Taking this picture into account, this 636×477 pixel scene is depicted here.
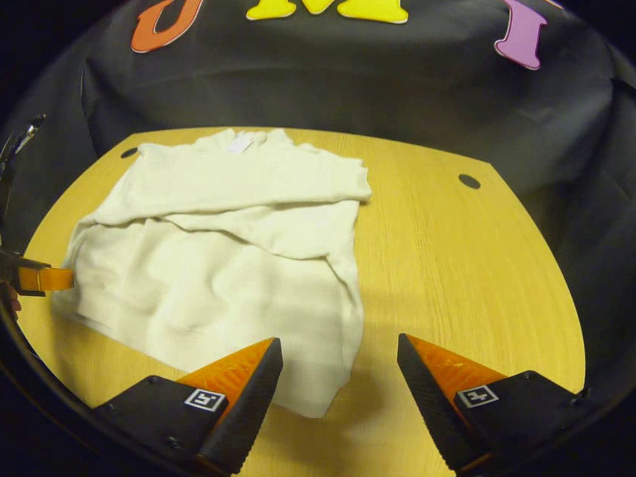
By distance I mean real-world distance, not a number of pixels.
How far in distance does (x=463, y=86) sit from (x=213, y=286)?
689 mm

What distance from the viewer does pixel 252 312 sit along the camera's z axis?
0.222m

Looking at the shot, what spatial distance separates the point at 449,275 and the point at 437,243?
6.4cm

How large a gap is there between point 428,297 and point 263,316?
0.191 meters

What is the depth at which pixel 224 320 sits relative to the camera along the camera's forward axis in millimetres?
211

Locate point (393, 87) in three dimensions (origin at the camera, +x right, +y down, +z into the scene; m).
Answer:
(0.171, -0.411, 0.450)

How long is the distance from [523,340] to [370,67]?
2.185 feet

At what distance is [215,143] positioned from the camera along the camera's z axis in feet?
1.555

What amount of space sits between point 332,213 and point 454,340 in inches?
9.84

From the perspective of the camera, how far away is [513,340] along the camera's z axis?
0.210 meters

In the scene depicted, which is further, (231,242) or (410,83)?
(410,83)

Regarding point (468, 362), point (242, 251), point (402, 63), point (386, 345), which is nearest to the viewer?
point (468, 362)

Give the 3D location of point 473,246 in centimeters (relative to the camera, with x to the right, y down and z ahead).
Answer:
(24.7, 1.6, 32.6)

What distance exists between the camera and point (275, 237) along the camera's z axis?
0.298 metres

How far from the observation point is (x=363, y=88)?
466 millimetres

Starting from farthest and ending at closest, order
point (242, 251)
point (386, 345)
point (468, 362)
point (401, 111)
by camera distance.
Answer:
point (401, 111) → point (242, 251) → point (386, 345) → point (468, 362)

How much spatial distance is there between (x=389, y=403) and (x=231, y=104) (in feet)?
2.452

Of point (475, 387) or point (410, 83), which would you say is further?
point (410, 83)

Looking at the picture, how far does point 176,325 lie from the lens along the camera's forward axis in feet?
0.645

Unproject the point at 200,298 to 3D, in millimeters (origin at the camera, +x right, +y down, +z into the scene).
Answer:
(-123, 71, 222)

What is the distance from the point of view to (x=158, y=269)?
24.2 cm

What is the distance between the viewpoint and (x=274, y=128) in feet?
1.919

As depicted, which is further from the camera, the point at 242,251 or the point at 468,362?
the point at 242,251
